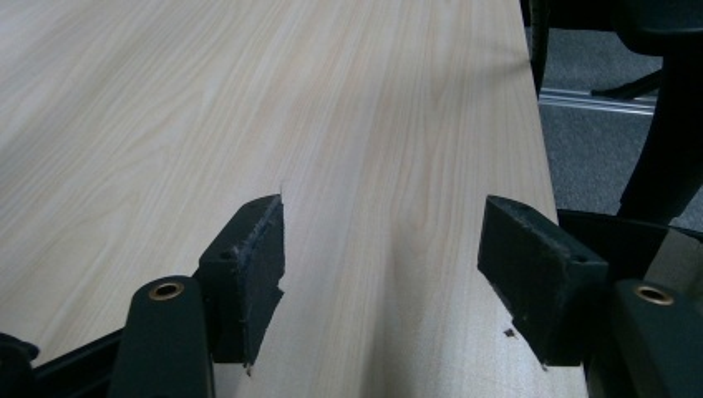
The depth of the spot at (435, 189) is 202 mm.
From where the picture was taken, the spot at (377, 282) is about 169 mm away.
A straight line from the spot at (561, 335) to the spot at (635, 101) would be 1520 mm long.
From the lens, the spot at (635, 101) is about 1221 mm away.
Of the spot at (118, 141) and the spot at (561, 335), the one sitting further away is the spot at (118, 141).
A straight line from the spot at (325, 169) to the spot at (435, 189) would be 64 mm long.
